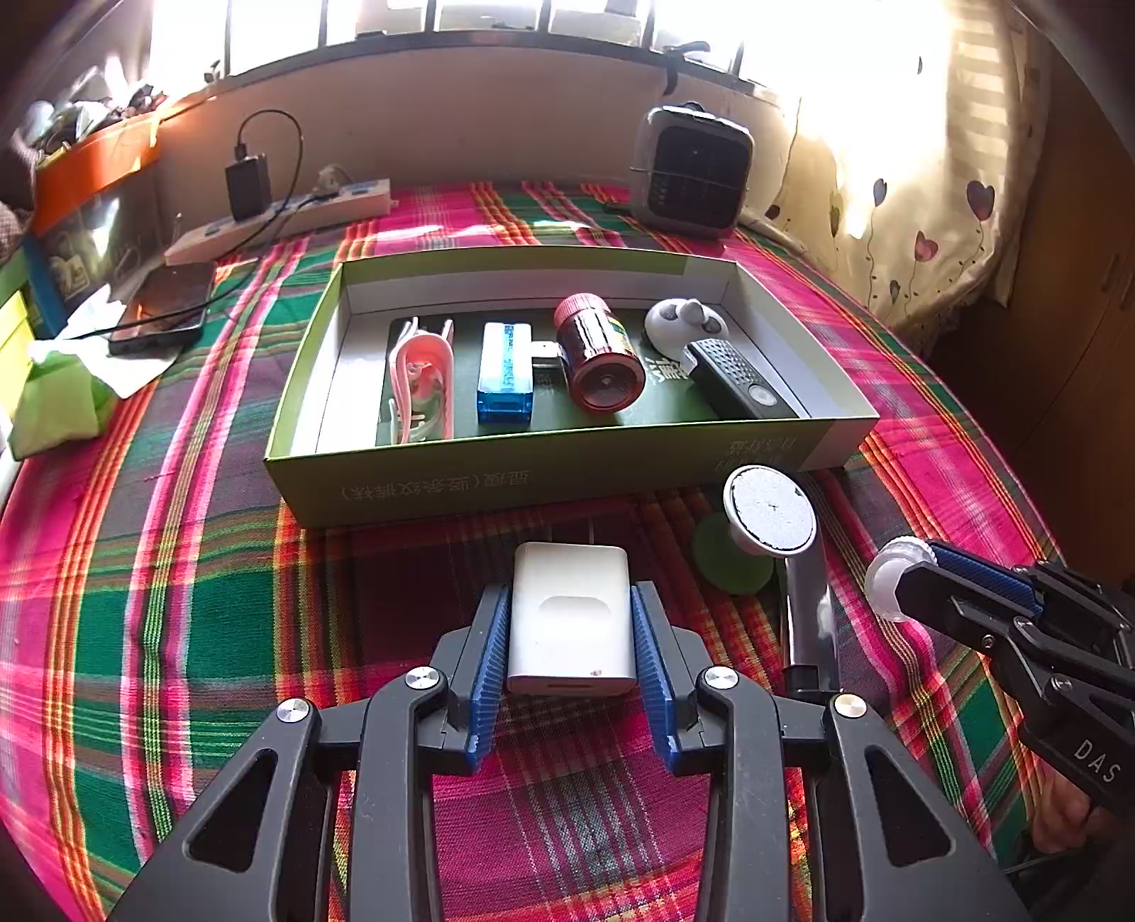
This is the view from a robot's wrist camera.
Question: Say how far the small heater at pixel (x=692, y=174) is from the blue stick at pixel (x=506, y=373). Use cm. Tell me briefly.
Answer: That's roughly 32.8 centimeters.

Question: Say how far the metal strip at pixel (x=806, y=603) is from the green box at pixel (x=568, y=469). Use cm. Tell me briefly.
Answer: That's roughly 9.2 centimeters.

Question: Say how far the black remote at pixel (x=738, y=376) is from the power strip at pixel (x=284, y=217). Use cm. Tell me briefly.
Answer: That's roughly 42.4 centimeters.

Question: Say how far the red bottle at pixel (x=600, y=352) is from the white charger block at pixel (x=572, y=618). Use cm. Tell me briefly.
Answer: That's roughly 10.0 centimeters.

